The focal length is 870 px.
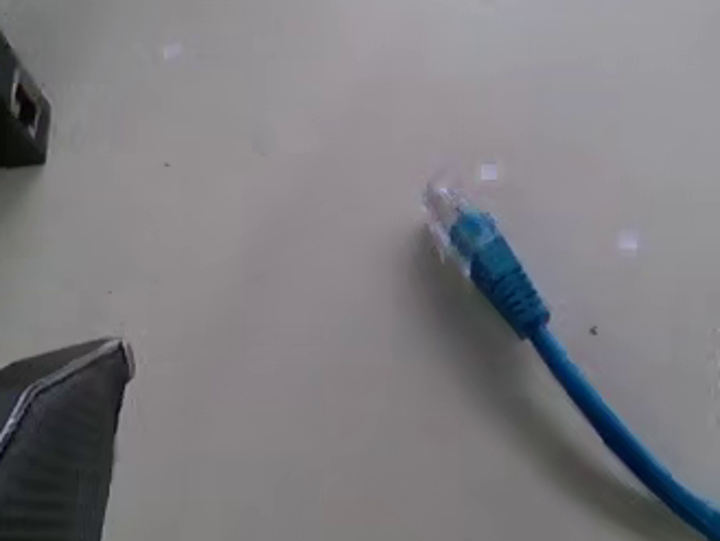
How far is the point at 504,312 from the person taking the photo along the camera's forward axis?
193 millimetres

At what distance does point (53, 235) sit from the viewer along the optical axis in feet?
0.703

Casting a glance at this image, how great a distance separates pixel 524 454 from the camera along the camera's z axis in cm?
17.9

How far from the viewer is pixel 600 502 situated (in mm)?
173

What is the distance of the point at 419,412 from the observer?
0.607 ft

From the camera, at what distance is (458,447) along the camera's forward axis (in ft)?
0.593

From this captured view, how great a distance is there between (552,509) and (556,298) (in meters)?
0.048

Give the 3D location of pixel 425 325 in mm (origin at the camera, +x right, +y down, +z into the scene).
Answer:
(15, 13, 196)

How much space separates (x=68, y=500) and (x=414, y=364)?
0.119 m

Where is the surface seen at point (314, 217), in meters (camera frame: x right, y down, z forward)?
(-0.011, -0.013, 0.212)

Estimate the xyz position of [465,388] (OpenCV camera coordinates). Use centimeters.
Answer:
(2.3, 2.6, 18.8)

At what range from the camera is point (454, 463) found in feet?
0.587

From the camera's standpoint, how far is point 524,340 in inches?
7.57

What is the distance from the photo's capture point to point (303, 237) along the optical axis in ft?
0.687

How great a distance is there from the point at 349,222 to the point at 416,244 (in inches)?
0.69
